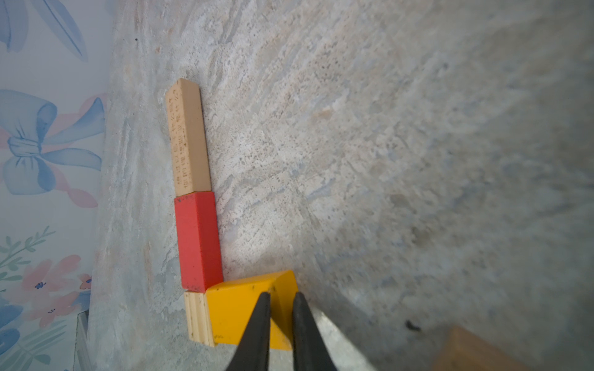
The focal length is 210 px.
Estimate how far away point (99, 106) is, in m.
0.345
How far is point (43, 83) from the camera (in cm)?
29.3
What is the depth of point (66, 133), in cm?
32.6
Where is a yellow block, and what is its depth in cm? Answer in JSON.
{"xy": [232, 296], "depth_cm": 11.2}
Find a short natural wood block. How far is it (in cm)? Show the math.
Location: (182, 97)
Endpoints: (180, 78), (193, 191)
Size in pixels = √((193 − 180)² + (191 − 78)²) = 114 px
Physical size ≈ 7.4 cm
Distance = focal length × physical size / size in pixels = 210 × 7.4 / 114 = 13.6 cm
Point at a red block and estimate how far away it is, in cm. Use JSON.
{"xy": [199, 245], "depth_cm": 13.2}
